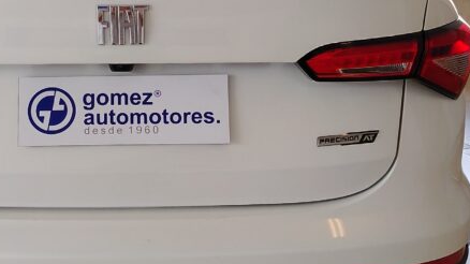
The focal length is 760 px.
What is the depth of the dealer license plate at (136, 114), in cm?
144.7
